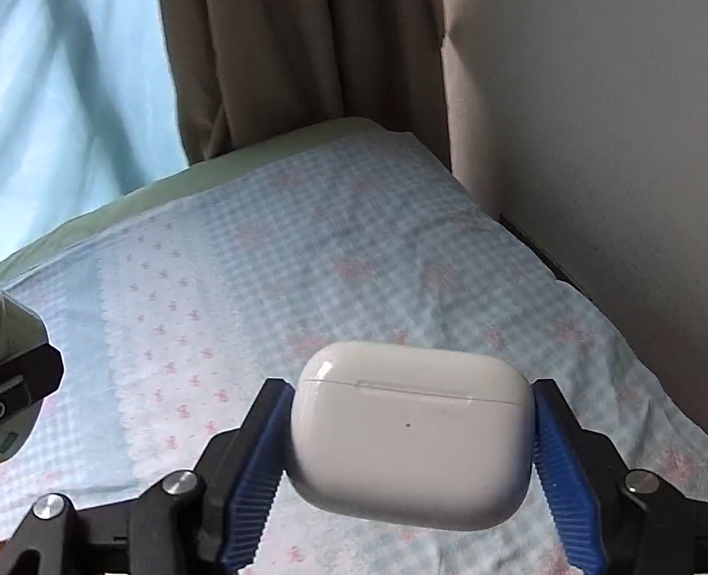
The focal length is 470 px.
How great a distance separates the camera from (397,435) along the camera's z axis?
10.0cm

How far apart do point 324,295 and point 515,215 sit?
0.434 metres

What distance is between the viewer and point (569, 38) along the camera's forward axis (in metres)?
0.501

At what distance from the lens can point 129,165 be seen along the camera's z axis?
3.050 feet

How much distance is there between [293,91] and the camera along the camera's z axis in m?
0.781

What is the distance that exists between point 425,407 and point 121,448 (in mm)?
470

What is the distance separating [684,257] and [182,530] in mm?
596

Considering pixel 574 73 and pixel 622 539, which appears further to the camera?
pixel 574 73

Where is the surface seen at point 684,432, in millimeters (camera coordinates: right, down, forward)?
(329, 152, 372)

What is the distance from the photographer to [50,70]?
2.317 feet

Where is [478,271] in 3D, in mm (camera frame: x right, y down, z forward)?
(148, -19, 546)

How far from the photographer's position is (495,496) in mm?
92

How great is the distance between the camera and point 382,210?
0.633m

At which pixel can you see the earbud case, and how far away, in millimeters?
(410,425), 101 millimeters

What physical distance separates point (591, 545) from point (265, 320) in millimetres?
500

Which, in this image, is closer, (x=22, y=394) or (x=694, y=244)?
(x=22, y=394)

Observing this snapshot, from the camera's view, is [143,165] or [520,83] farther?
[143,165]

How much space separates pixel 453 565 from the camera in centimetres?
34.4
